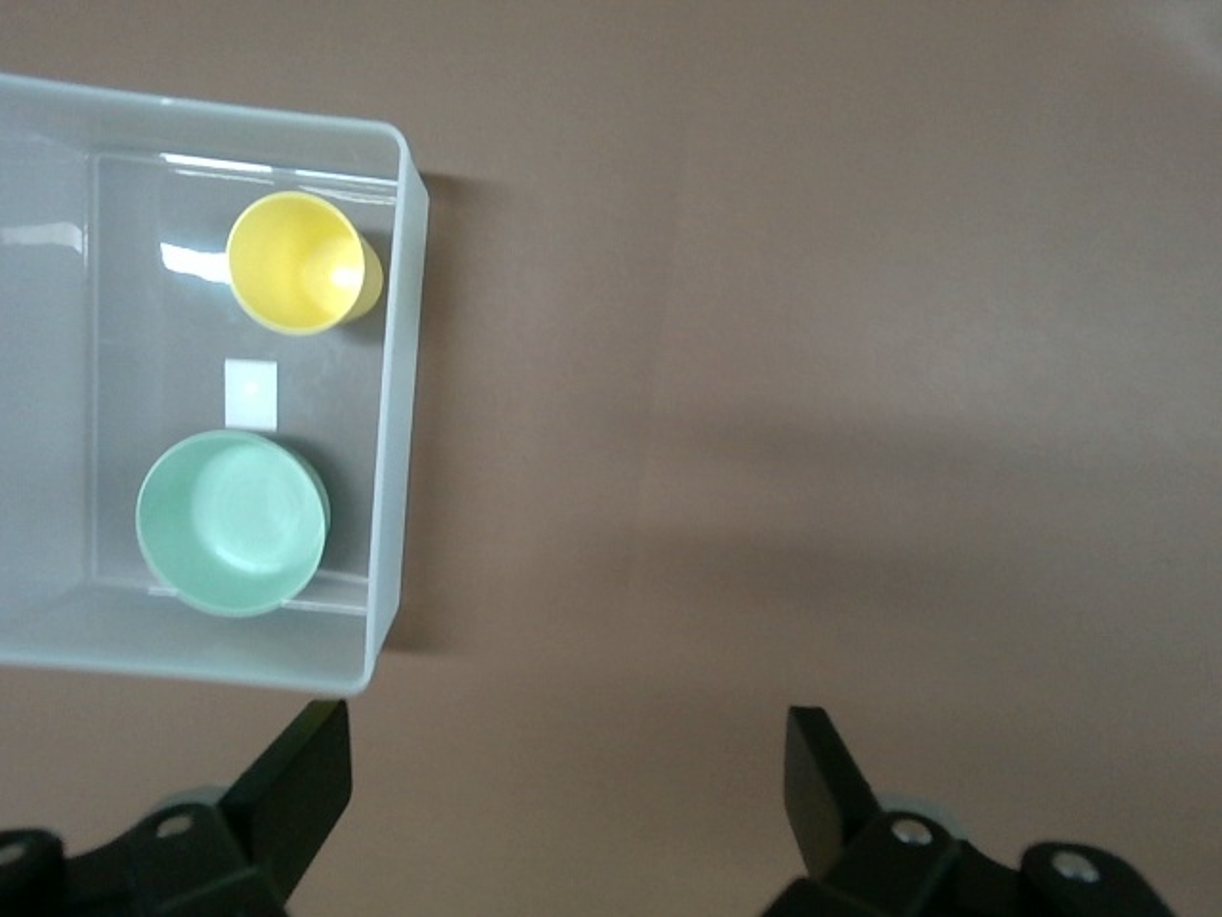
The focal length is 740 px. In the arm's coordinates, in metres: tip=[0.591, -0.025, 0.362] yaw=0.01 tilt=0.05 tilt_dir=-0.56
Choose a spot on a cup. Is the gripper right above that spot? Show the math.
Cup: at (302, 268)
Spot straight below the gripper: (581, 496)
Gap right in the image ≈ -0.179 m
Gap up in the image ≈ 0.158 m
Image right, in the arm's axes = (cos(yaw), sin(yaw)) = (cos(0.01), sin(0.01)) = (1.000, 0.010)
Image up, in the arm's axes = (-sin(yaw), cos(yaw)) = (-0.010, 1.000)
Move = gap right × image right + gap up × image up = -0.179 × (1.000, 0.010) + 0.158 × (-0.010, 1.000) = (-0.181, 0.156) m
Target = tip + move = (0.591, -0.025) + (-0.181, 0.156) = (0.410, 0.131) m
Distance to move = √((-0.181)² + 0.156²) = 0.239 m
Lined up (within 0.02 m)? 0.239 ≥ 0.02, so no
